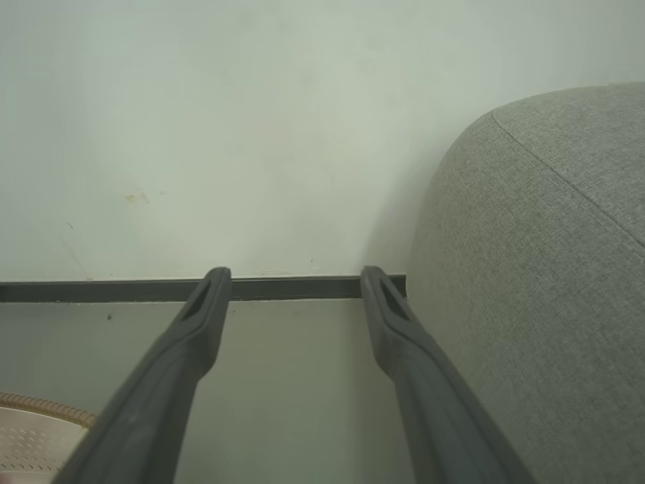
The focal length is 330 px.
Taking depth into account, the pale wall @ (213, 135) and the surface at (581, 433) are 16.2 in apart.
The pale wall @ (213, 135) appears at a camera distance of 15.6 in.
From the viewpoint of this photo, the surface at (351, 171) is 16.5 in away.
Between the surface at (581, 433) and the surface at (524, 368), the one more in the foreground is the surface at (581, 433).
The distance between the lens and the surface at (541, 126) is 9.3 in.
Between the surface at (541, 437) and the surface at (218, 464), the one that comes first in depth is the surface at (541, 437).
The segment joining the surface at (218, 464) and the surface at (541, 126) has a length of 17.8 in.
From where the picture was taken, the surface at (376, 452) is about 14.2 in away.
